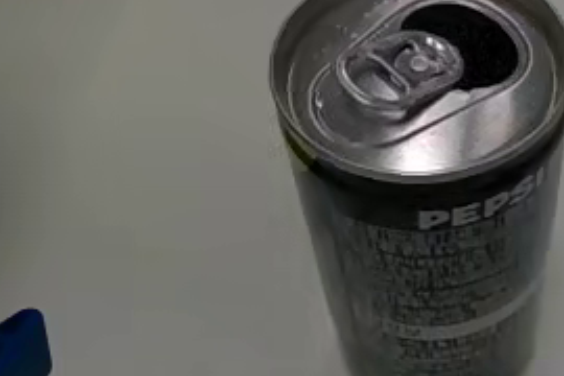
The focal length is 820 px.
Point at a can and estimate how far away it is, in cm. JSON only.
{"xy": [425, 141], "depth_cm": 13.2}
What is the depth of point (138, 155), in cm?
26.7
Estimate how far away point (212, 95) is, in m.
0.28
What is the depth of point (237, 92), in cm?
28.1
